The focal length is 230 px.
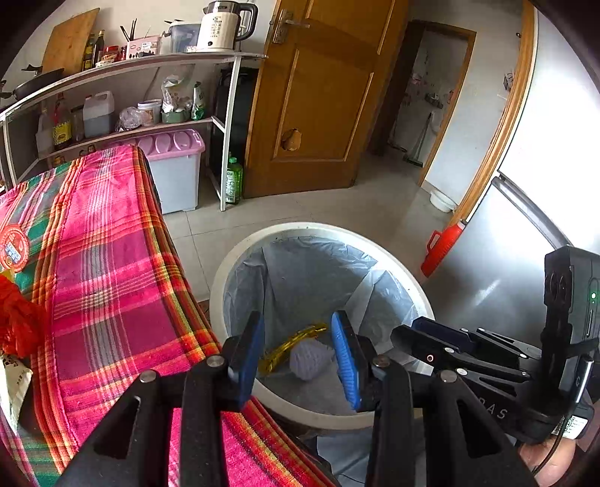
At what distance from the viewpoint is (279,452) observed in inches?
3.34

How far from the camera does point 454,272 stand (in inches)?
20.41

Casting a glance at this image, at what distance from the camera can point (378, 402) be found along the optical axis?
61 millimetres

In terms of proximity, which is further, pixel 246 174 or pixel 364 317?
pixel 246 174

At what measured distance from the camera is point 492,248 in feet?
1.33

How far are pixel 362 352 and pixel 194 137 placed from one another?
110.5 cm

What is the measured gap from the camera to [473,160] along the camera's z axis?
5.042 ft

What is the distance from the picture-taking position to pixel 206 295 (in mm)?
729

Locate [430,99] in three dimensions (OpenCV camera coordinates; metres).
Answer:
(1.913, -2.255, 2.296)

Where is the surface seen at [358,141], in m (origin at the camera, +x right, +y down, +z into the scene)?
(0.382, -0.723, 1.265)

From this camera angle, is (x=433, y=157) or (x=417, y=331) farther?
(x=433, y=157)

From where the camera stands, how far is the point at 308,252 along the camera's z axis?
308mm

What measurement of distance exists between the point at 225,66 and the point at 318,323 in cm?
128.3

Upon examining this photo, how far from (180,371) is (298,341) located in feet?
0.84

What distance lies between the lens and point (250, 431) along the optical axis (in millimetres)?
90

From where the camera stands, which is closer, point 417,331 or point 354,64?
point 417,331

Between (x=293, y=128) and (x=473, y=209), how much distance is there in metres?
0.95

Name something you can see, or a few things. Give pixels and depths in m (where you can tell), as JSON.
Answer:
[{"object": "electric kettle", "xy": [224, 24]}, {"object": "white foam fruit net", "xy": [309, 359]}, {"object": "counter", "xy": [112, 262], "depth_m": 0.139}, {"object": "wooden door", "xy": [319, 93], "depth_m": 0.910}, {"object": "crinkled yellow wrapper", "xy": [288, 344], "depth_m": 0.343}, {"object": "white trash bin", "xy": [240, 258], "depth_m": 0.233}]
